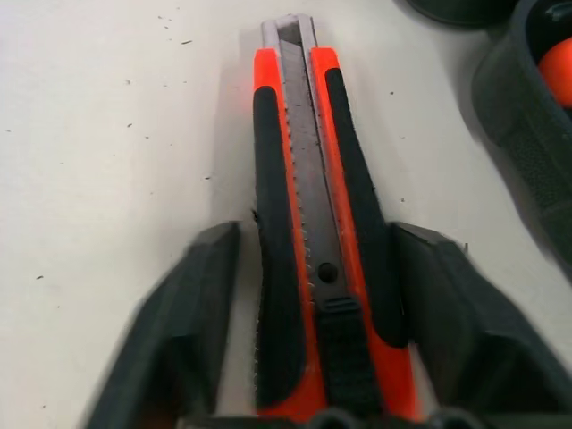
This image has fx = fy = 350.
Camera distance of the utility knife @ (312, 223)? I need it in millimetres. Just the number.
95
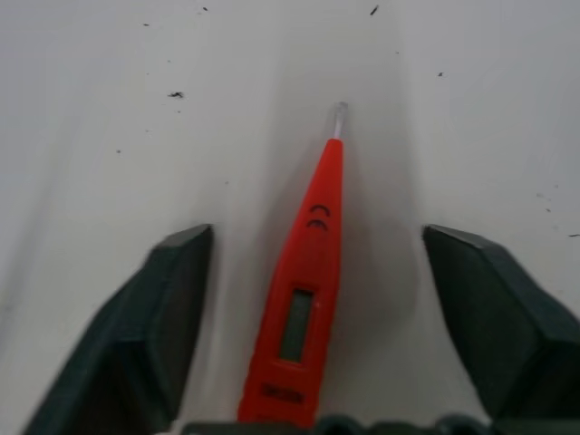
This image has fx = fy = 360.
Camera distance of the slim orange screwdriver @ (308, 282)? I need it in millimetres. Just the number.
84
